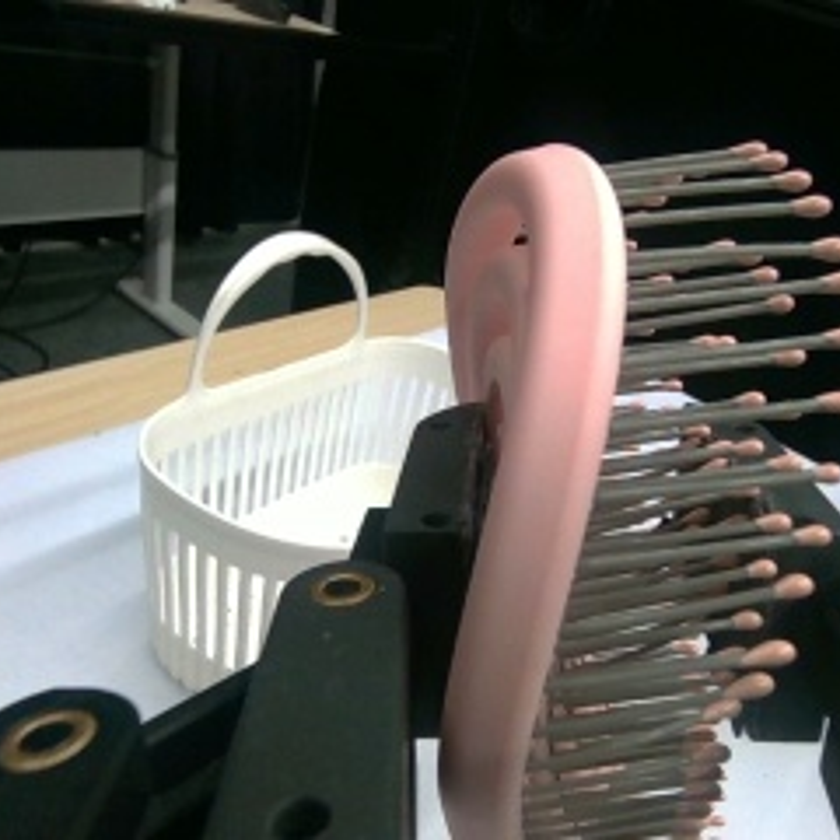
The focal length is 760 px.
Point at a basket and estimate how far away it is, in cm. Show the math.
Location: (274, 449)
Edges: (154, 632), (366, 294)
Size in pixels = √((366 − 154)² + (632 − 294)²) = 399 px
True size ≈ 16.0 cm
Depth = focal length × true size / size in pixels = 760 × 16.0 / 399 = 30.5 cm
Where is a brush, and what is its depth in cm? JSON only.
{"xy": [593, 666], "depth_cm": 8.3}
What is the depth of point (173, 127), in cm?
164.3
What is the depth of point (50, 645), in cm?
29.3
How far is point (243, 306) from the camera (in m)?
1.997
